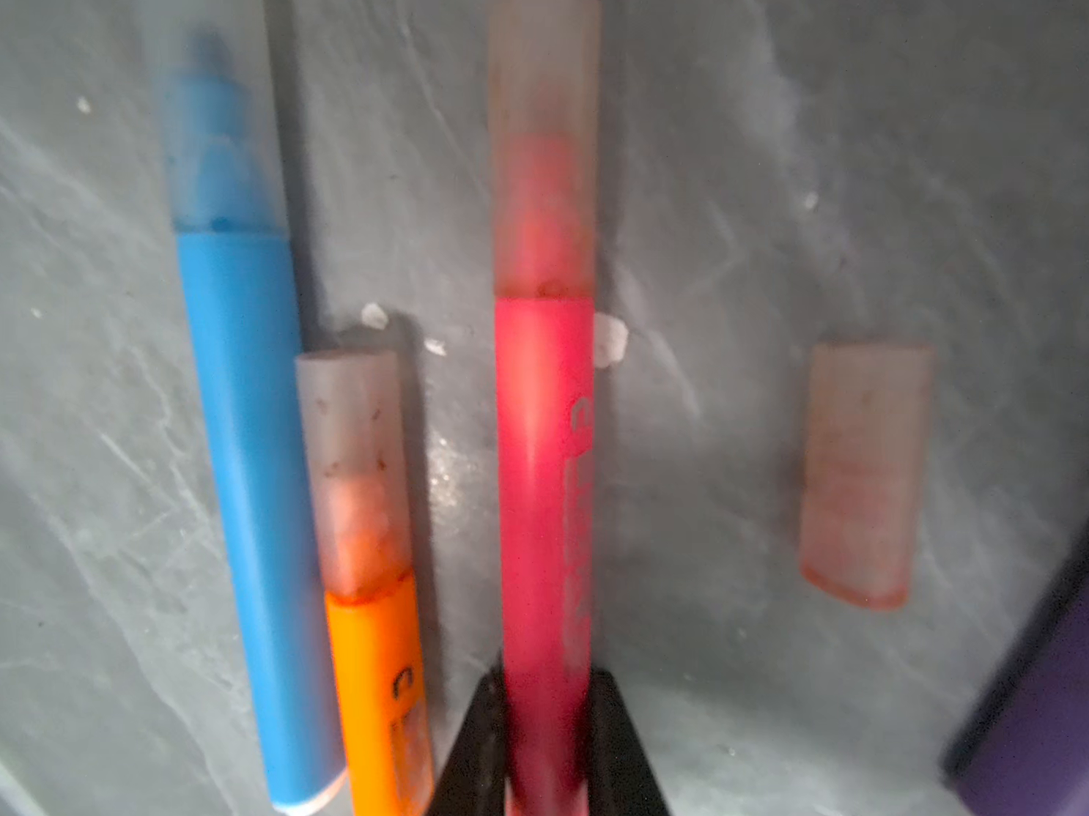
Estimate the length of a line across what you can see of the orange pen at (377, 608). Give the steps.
True size ≈ 1.5 cm
Endpoints: (327, 613), (416, 605)
Size in the image = √((416 − 327)² + (613 − 605)²) = 89 px
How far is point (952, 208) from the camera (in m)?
0.07
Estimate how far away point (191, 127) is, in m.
0.07
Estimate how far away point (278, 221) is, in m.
0.07
